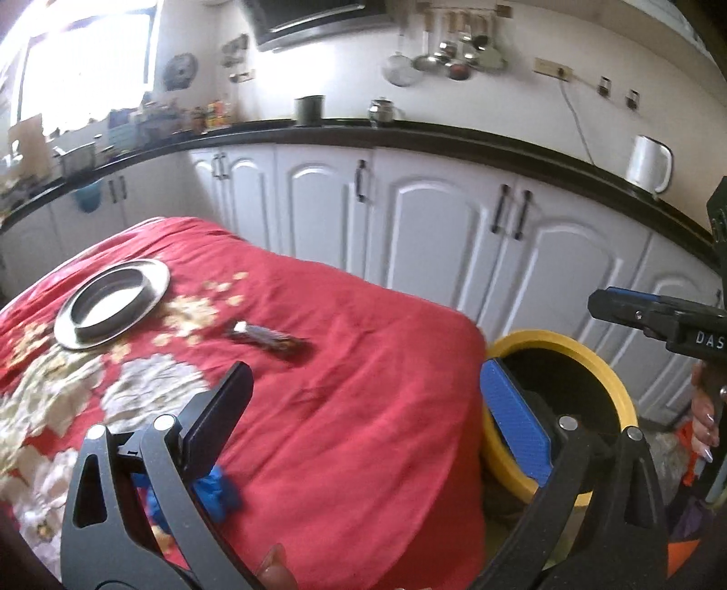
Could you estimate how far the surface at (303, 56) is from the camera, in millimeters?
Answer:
Roughly 1156mm.
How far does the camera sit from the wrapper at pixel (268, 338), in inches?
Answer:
Roughly 9.7in.
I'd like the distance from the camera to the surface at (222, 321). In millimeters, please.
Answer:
Roughly 265mm.
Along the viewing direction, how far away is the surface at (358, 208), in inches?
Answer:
Roughly 32.7in.
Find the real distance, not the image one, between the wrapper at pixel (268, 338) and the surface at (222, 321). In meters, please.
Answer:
Roughly 0.063m.
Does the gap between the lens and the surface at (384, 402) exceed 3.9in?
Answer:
Yes.
